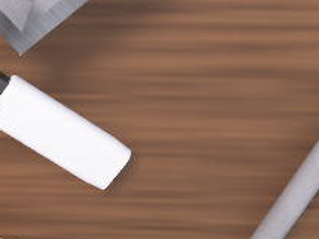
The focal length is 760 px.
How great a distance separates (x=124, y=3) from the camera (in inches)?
8.08

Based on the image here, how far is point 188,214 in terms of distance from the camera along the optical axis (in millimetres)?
236

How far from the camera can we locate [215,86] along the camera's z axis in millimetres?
217

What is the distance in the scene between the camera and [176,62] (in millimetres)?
213

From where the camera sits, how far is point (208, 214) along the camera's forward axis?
0.776 ft
